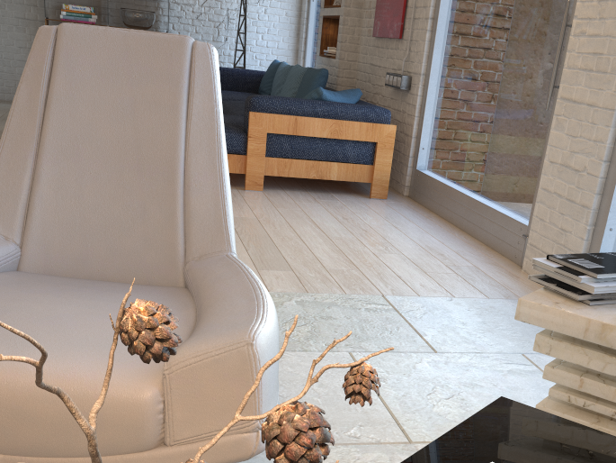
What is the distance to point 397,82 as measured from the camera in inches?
248

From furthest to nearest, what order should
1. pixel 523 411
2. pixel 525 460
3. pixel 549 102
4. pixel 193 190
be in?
pixel 549 102 > pixel 193 190 > pixel 523 411 > pixel 525 460

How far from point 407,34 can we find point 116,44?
14.9 feet

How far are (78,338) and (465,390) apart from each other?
145 cm

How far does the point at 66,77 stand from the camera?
210 centimetres

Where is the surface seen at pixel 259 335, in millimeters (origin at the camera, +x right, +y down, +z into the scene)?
(-88, 185, 1403)

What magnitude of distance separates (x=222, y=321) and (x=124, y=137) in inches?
28.8

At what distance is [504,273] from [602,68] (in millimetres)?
1099

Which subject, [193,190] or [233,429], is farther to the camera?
[193,190]

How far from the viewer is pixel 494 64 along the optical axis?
16.6 feet

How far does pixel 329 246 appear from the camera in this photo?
439 cm

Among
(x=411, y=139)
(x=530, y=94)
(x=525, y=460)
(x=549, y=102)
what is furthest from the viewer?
(x=411, y=139)

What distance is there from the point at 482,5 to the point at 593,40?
158 cm

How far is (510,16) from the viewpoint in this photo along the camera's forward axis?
490 centimetres

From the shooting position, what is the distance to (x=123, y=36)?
6.97ft

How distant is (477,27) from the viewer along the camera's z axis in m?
5.34

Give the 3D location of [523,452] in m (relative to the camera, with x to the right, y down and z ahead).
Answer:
(0.41, 0.42, 1.44)

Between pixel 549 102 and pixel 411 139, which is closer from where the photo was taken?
pixel 549 102

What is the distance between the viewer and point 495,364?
2.85 meters

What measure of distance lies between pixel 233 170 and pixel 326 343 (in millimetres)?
3024

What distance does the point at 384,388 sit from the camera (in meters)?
2.53

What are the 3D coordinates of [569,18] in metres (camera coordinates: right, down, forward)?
(1.34, -1.07, 4.24)

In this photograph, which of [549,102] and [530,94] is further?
[530,94]
